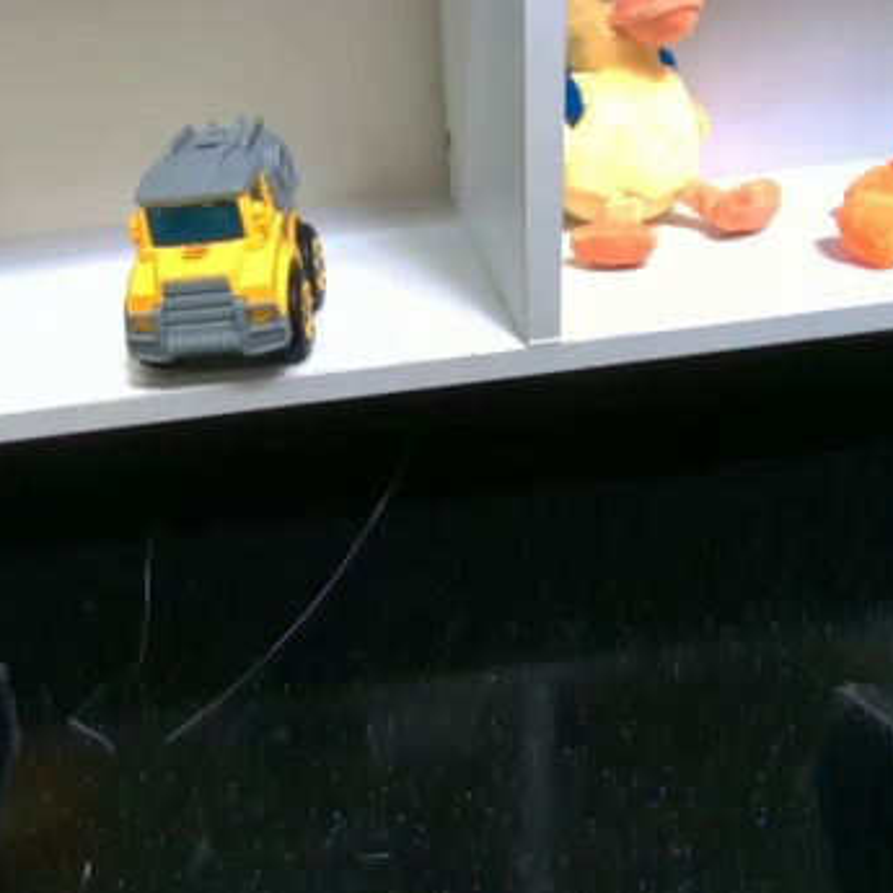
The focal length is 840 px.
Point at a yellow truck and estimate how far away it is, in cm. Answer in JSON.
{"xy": [223, 298], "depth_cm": 27.7}
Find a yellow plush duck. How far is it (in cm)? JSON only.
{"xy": [638, 125], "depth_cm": 34.0}
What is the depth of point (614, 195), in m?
0.349
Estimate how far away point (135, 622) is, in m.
0.332
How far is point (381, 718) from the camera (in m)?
0.281
